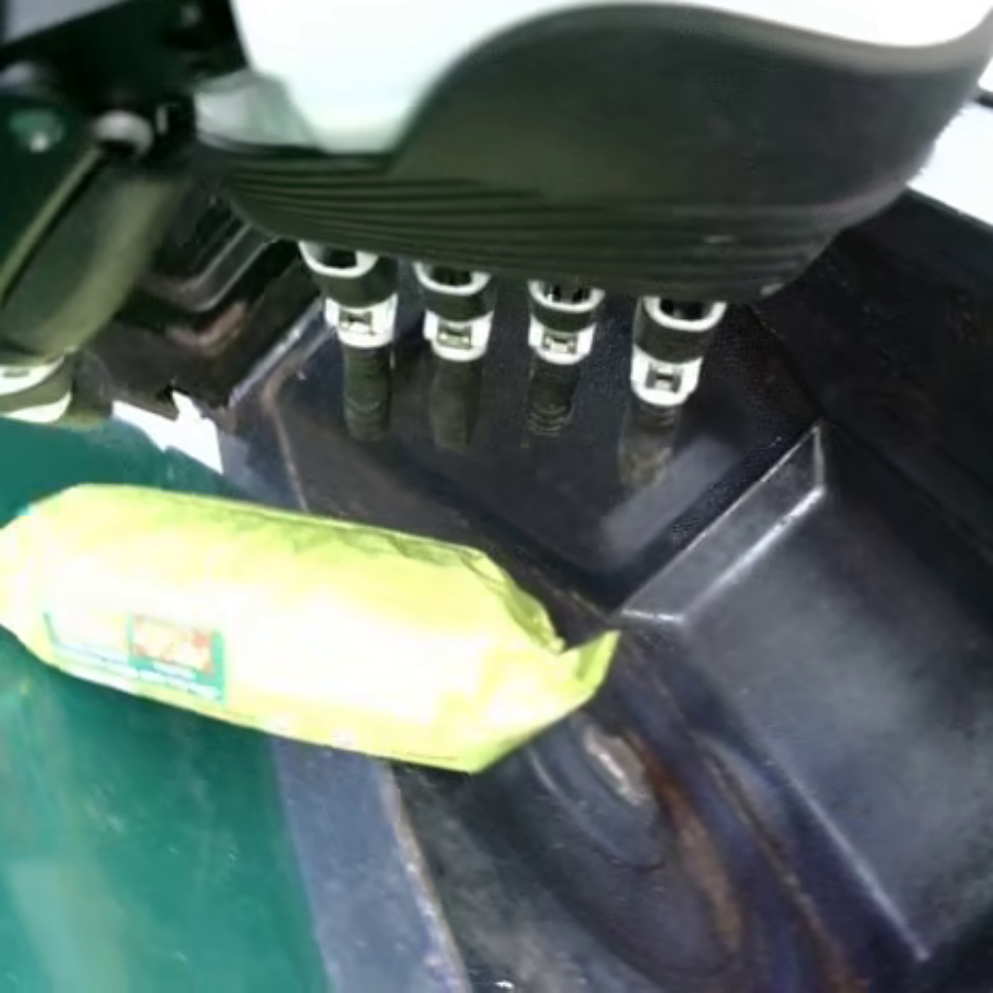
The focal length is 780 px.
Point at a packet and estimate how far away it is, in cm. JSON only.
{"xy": [275, 610], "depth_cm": 16.9}
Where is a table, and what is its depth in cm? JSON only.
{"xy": [24, 844], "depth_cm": 13.5}
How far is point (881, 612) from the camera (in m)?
0.423
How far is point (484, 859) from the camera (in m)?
0.178
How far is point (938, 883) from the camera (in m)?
0.320
